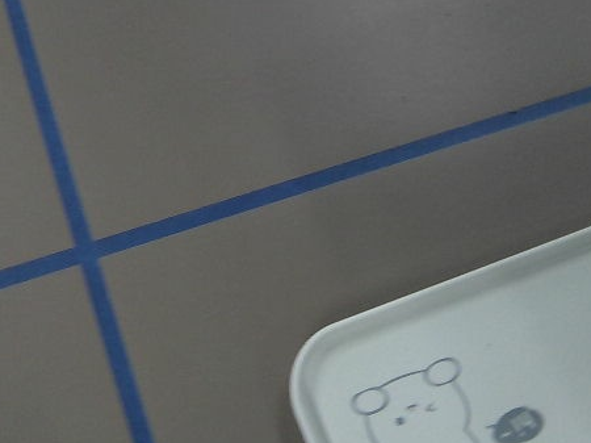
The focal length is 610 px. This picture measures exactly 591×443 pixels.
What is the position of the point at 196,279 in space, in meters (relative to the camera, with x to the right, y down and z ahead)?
(-0.052, 0.031, 0.322)

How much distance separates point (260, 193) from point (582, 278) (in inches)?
7.17

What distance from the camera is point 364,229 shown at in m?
0.34

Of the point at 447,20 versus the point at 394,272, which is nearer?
the point at 394,272

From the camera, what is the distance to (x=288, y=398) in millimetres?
307

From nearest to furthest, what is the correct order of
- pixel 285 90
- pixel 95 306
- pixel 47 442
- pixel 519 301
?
pixel 47 442, pixel 95 306, pixel 519 301, pixel 285 90

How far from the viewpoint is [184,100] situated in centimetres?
35.4

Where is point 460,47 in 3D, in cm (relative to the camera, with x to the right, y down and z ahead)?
(10.3, -10.8, 38.2)

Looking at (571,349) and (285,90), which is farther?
(285,90)

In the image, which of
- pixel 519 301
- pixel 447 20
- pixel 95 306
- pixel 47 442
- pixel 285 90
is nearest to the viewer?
pixel 47 442

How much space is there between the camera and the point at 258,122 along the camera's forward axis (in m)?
0.35

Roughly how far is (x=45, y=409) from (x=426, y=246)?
0.21 metres

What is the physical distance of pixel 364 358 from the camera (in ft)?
1.03

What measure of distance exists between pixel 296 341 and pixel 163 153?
12.8 centimetres

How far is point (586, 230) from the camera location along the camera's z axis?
341 millimetres

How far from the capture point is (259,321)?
0.32 m

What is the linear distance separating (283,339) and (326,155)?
108mm

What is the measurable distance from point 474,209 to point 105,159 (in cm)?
21.0

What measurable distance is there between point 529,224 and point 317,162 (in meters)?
0.12

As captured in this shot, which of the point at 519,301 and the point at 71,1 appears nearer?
the point at 519,301

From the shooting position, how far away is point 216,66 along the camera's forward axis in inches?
14.29

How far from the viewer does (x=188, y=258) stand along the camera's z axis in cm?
32.5

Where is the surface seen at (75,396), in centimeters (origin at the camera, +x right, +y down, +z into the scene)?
(-10.8, 8.6, 29.8)
